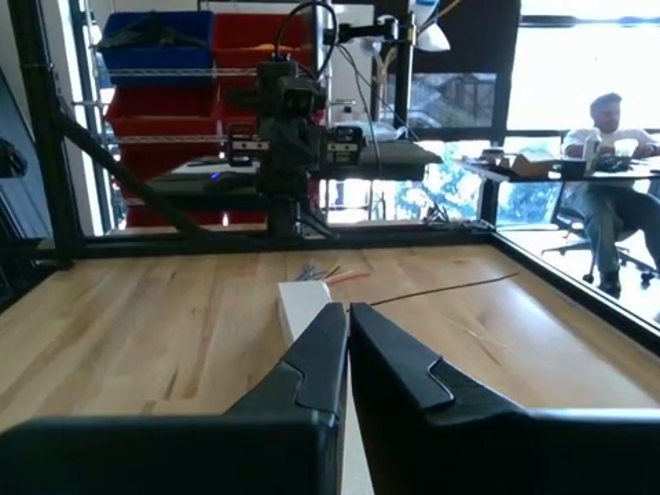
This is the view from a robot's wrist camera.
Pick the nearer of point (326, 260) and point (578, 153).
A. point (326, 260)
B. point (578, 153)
A. point (326, 260)

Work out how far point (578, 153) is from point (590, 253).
3 ft

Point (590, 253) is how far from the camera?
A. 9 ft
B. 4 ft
A. 9 ft

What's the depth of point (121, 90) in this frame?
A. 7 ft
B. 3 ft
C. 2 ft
A. 7 ft

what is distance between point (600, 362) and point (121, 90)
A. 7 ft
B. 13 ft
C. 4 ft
A. 7 ft

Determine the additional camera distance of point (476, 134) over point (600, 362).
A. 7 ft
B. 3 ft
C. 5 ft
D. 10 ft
D. 10 ft

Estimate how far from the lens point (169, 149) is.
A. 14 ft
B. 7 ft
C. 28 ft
B. 7 ft

